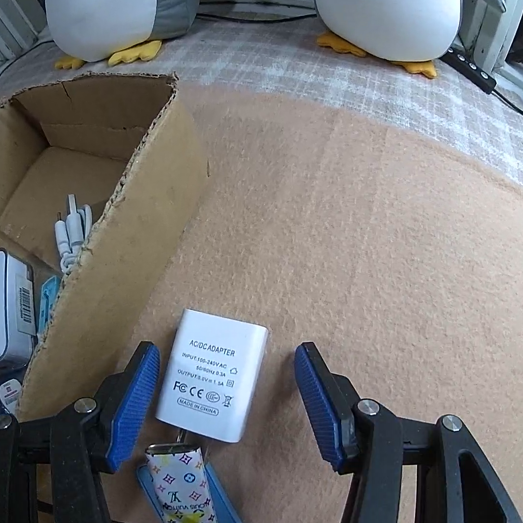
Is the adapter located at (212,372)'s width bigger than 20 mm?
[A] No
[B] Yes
[B] Yes
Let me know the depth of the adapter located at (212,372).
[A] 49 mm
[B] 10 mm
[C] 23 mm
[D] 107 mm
[D] 107 mm
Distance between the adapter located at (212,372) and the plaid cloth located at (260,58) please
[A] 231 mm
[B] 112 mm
[A] 231 mm
